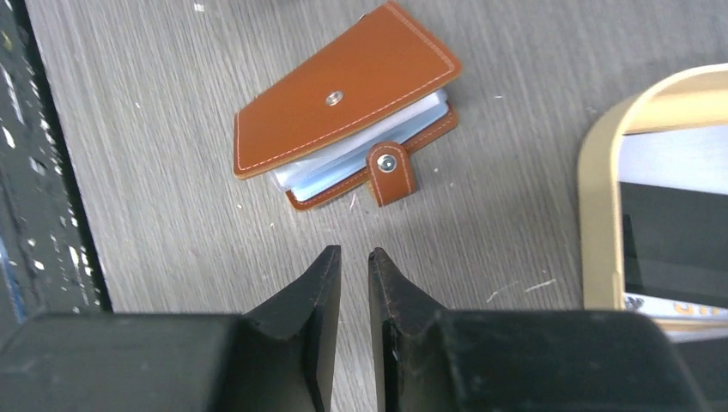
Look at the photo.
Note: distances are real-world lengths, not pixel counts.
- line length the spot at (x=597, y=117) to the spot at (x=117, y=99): 28.5cm
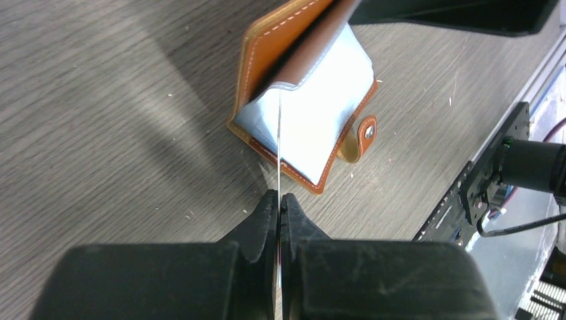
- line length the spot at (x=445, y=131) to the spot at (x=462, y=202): 11.1cm
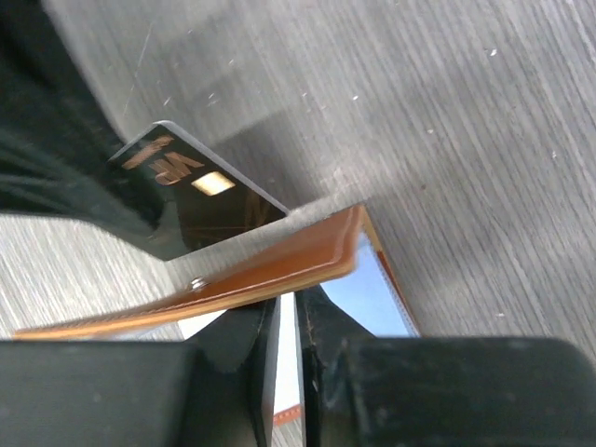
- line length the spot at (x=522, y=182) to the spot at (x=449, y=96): 4.4cm
